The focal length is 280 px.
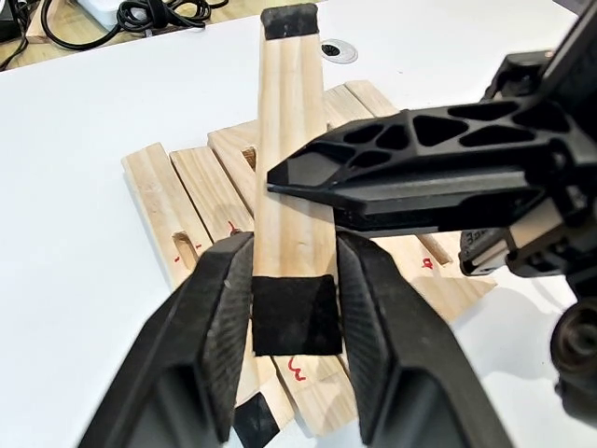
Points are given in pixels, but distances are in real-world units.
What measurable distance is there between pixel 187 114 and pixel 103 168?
0.10 meters

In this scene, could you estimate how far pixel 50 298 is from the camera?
7.63 inches

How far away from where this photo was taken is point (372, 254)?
0.08 metres

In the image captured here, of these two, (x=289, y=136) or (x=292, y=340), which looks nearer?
(x=292, y=340)

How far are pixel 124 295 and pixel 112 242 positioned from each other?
46 mm

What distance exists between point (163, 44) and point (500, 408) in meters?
0.50

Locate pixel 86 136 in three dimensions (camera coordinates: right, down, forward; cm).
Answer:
(-19.8, -8.9, 26.7)

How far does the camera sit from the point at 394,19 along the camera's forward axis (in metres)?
0.47

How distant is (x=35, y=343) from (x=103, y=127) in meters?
0.20

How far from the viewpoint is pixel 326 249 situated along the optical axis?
0.310 feet

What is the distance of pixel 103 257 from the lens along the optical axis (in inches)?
8.36

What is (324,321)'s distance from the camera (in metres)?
0.09

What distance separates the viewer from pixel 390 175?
9.0 centimetres

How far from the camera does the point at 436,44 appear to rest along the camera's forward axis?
448 millimetres

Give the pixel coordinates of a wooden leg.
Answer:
[290, 122]

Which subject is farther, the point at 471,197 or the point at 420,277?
the point at 420,277

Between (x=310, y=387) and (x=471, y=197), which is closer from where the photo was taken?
(x=471, y=197)

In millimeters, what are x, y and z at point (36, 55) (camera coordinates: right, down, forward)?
(-309, -210, 327)
